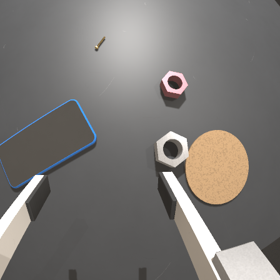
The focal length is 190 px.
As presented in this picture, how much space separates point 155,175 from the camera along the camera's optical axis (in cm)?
24.2

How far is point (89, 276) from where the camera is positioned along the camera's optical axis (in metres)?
0.21

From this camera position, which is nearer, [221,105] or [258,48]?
[221,105]

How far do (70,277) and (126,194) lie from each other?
152mm

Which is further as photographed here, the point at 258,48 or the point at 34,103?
the point at 258,48

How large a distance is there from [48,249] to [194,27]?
42.2 cm

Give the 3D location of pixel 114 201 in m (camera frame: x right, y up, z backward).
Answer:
(-0.031, -0.078, -0.232)

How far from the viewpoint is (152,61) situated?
0.27m

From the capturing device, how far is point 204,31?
0.941 ft

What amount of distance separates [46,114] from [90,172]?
0.10 meters

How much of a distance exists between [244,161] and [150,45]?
227mm

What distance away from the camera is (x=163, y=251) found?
22.7 centimetres

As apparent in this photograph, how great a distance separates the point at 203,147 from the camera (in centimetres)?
24.9

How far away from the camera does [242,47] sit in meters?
0.29

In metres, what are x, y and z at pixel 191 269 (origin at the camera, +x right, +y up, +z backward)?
(0.079, -0.187, -0.225)

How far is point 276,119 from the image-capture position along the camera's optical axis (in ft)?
0.90
